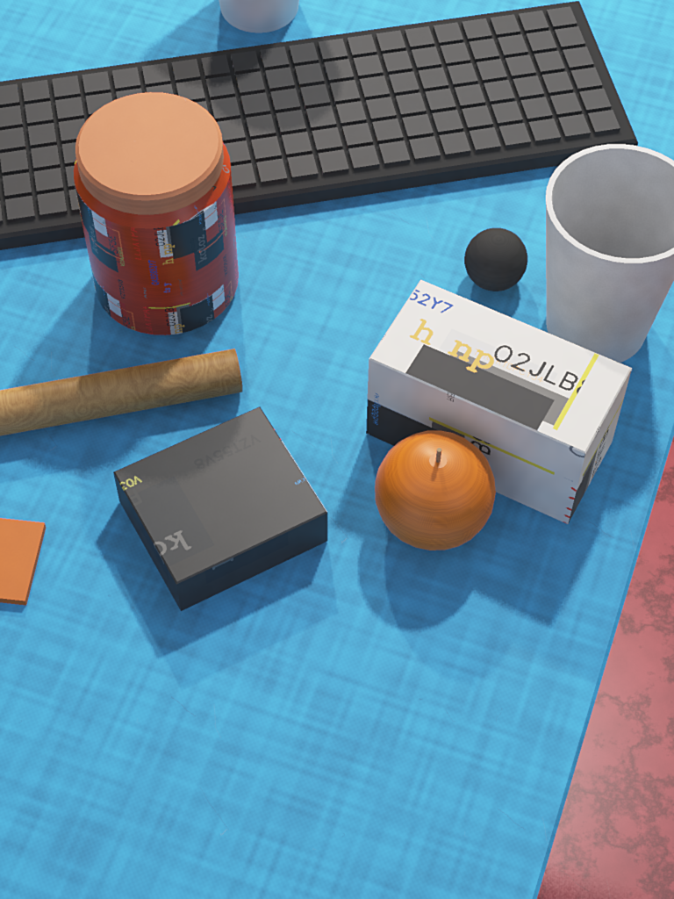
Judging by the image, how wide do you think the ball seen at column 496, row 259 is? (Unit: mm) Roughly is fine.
around 36 millimetres

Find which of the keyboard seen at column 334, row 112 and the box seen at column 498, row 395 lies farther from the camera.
the keyboard

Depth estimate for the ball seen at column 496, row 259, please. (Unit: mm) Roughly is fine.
around 913 millimetres

